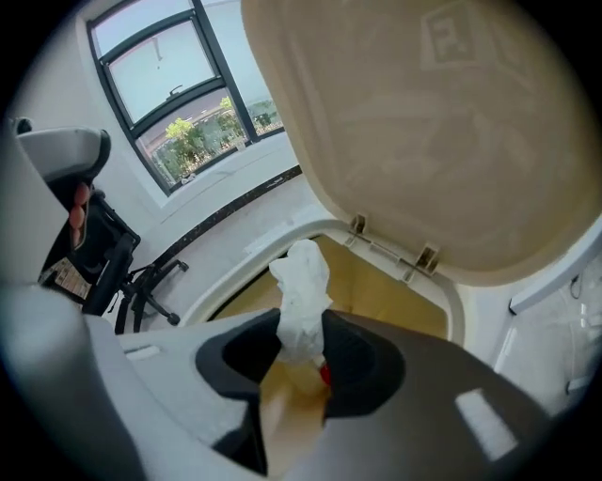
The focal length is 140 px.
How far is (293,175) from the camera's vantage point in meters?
1.252

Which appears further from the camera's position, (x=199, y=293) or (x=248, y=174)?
(x=248, y=174)

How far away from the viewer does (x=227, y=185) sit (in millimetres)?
993

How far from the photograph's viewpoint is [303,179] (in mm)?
1190

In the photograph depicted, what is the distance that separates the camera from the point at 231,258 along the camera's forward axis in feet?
2.616

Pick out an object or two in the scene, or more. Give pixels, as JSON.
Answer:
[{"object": "lid", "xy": [433, 142]}, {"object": "crumpled white tissue", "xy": [303, 287]}]

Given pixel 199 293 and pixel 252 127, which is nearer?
pixel 199 293

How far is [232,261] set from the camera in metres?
0.780

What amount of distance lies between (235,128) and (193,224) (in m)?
0.943

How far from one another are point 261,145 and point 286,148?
0.217 m

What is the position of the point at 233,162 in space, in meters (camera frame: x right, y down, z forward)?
(-0.515, -0.584, 0.934)

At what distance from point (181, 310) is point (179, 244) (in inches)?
24.15

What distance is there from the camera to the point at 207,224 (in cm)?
105.4

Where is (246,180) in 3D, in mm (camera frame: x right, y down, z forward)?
(-447, -482, 1059)

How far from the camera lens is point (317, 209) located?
2.895 ft

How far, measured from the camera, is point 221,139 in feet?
3.357

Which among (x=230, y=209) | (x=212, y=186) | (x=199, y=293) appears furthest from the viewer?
(x=230, y=209)

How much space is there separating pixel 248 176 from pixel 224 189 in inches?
8.67
